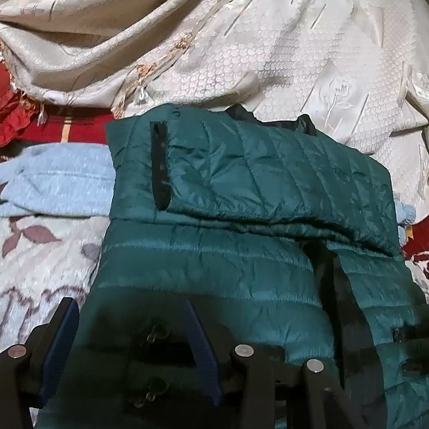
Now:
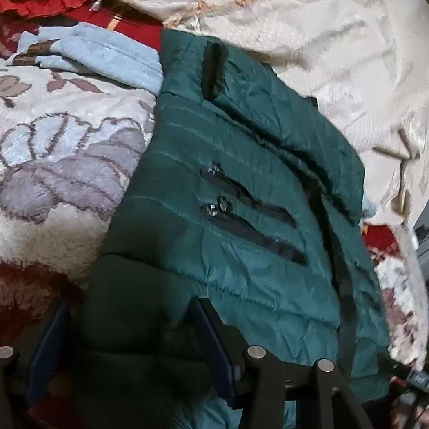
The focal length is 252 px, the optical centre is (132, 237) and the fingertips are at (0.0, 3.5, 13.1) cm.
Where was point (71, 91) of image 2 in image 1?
[23, 250]
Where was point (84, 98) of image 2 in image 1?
[32, 259]
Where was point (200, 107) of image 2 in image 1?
[152, 225]
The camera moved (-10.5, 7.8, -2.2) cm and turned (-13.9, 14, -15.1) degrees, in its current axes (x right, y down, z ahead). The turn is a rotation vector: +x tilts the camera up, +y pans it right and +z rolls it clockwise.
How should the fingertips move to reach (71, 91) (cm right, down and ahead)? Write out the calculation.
Match in image 1: (23, 250)
Lens distortion: noticeable, but triangulation still works here
Corrected for the turn = (23, 250) rotated by (13.9, -14, 15.1) degrees = (-56, 142)
Shift in x = -56 - 71 = -127 px
Pixels from centre = -56 - 132 = -188 px
Depth = (focal length × move right - pixels from centre × move ahead) / shift = (252 × (-10.5) - (-188) × (-2.2)) / (-127) = (-2646 - 413.6) / (-127) = -3059.6 / (-127) = 24.1 cm
Right of the camera ≈ -6.8 cm
Down from the camera ≈ -16.3 cm
Offset = (right, down, depth) - fingertips = (-6.8, -16.3, 24.1) - (0.0, 3.5, 13.1) = (-6.8, -19.8, 11.0) cm
Is that point where the fingertips would close? no
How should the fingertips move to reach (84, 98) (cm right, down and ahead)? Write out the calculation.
Match in image 1: (32, 259)
Lens distortion: noticeable, but triangulation still works here
Corrected for the turn = (32, 259) rotated by (13.9, -14, 15.1) degrees = (-46, 156)
Shift in x = -46 - 84 = -130 px
Pixels from centre = -46 - 132 = -178 px
Depth = (focal length × move right - pixels from centre × move ahead) / shift = (252 × (-10.5) - (-178) × (-2.2)) / (-130) = (-2646 - 391.6) / (-130) = -3037.6 / (-130) = 23.4 cm
Right of the camera ≈ -5.1 cm
Down from the camera ≈ -14.7 cm
Offset = (right, down, depth) - fingertips = (-5.1, -14.7, 23.4) - (0.0, 3.5, 13.1) = (-5.1, -18.2, 10.3) cm
Is that point where the fingertips would close? no
